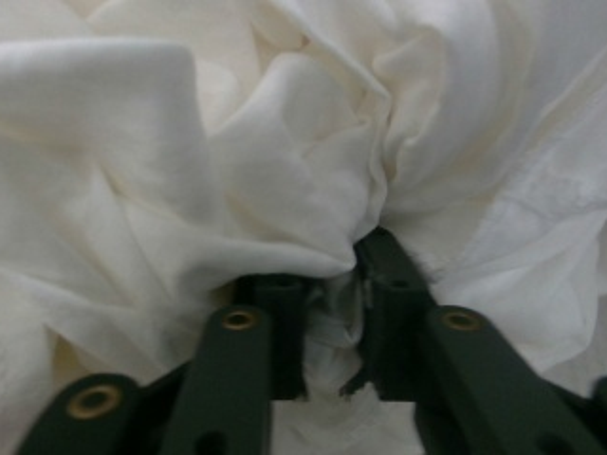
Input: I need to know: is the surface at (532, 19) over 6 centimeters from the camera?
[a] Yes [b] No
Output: a
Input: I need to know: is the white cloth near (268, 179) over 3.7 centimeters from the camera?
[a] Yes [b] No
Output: a
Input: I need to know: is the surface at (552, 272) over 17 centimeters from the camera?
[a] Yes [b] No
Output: b
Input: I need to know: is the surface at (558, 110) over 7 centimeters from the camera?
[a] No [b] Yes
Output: b
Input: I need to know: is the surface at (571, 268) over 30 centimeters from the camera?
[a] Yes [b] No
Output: b
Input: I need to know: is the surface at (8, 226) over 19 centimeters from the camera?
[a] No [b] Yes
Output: a
